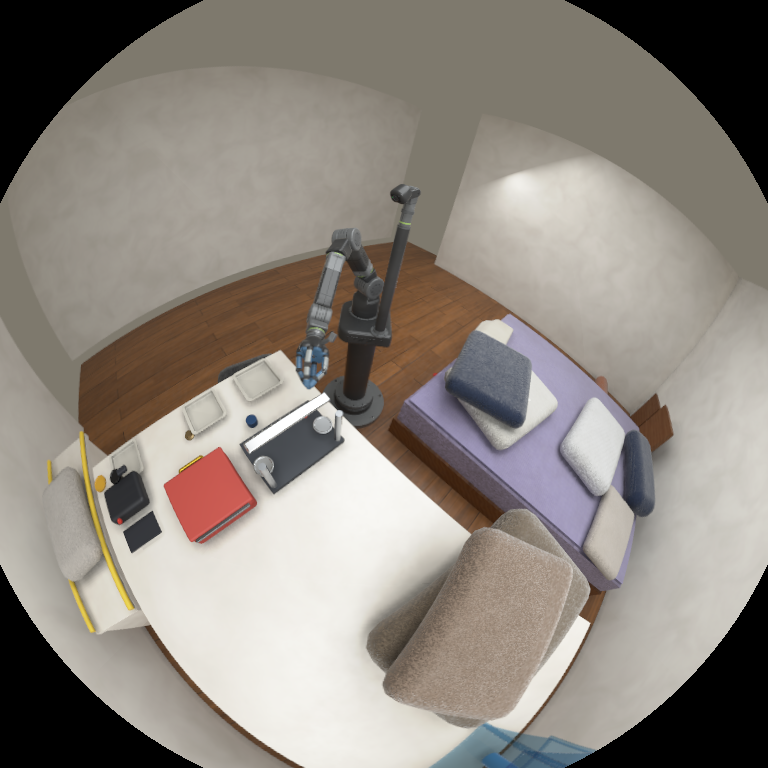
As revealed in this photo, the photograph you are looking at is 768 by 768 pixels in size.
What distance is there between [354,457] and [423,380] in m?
1.500

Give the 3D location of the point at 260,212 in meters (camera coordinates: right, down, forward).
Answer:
(-1.643, -2.281, 2.589)

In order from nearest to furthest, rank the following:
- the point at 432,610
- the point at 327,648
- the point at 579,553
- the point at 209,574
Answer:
1. the point at 432,610
2. the point at 327,648
3. the point at 209,574
4. the point at 579,553

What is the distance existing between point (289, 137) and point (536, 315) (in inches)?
170.82

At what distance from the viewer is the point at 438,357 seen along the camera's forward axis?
2.524 metres

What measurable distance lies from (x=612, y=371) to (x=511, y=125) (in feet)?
12.860

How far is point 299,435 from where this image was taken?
2.834 ft

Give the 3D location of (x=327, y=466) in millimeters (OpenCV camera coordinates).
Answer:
(-195, 285, 838)

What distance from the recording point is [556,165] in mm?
1932

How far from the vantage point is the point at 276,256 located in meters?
3.290

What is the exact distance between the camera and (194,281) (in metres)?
2.520

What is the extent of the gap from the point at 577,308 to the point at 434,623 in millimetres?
3983

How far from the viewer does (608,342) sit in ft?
8.775

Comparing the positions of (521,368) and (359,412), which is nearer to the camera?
(521,368)

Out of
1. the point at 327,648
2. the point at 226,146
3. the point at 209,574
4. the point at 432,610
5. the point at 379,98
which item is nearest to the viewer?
the point at 432,610

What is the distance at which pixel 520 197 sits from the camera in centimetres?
257.5

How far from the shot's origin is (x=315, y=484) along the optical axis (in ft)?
2.583

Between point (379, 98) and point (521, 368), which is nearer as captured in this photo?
point (521, 368)

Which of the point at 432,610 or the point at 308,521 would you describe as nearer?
the point at 432,610

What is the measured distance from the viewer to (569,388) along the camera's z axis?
2037 mm

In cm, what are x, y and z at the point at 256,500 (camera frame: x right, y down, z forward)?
(-41.6, 38.0, 70.3)

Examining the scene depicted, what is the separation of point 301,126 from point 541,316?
172.20 inches

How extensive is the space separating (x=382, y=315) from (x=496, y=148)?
367.8 cm
